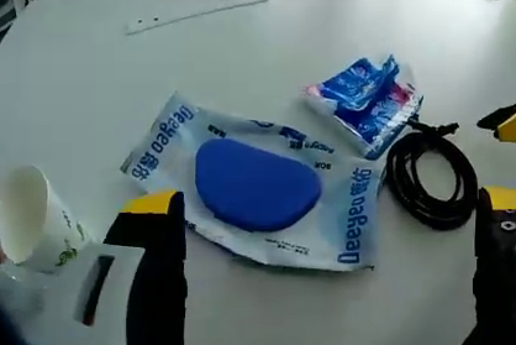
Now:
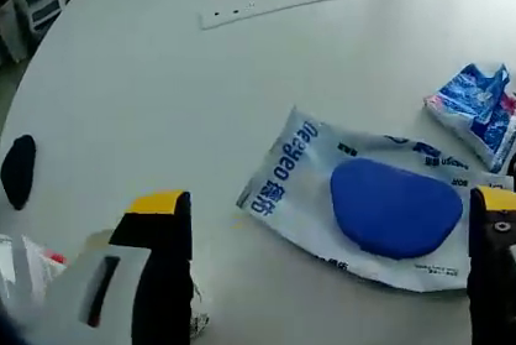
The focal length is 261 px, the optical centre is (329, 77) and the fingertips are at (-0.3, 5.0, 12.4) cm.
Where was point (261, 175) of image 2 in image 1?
[141, 148]
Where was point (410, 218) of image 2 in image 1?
[263, 193]
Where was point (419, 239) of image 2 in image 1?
[272, 214]
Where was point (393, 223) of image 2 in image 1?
[245, 196]
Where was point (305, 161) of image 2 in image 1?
[177, 138]
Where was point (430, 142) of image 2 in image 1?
[296, 127]
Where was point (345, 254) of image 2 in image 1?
[197, 217]
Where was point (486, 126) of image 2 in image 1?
[362, 114]
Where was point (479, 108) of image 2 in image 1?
[356, 97]
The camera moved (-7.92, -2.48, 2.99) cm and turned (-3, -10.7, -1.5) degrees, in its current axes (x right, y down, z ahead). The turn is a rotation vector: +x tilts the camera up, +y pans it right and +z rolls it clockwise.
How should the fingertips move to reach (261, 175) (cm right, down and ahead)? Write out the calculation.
Match in image 1: (141, 148)
Lens distortion: too large to triangulate
Estimated depth ≈ 17.9 cm
Right of the camera ≈ -5.1 cm
Down from the camera ≈ 7.3 cm
From the fingertips = (right, down, depth) - fingertips = (-5.1, 7.3, 17.9) - (-0.3, 5.0, 12.4) = (-4.8, 2.3, 5.5) cm
If I closed now, would that point be between the fingertips? no
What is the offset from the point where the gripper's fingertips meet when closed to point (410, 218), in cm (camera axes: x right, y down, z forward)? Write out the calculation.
Match in image 1: (263, 193)
Lens distortion: too large to triangulate
Estimated depth ≈ 16.8 cm
Right of the camera ≈ 6.0 cm
Down from the camera ≈ 10.5 cm
From the fingertips = (right, down, depth) - fingertips = (6.0, 10.5, 16.8) - (-0.3, 5.0, 12.4) = (6.3, 5.5, 4.4) cm
If I closed now, would that point be between the fingertips? no
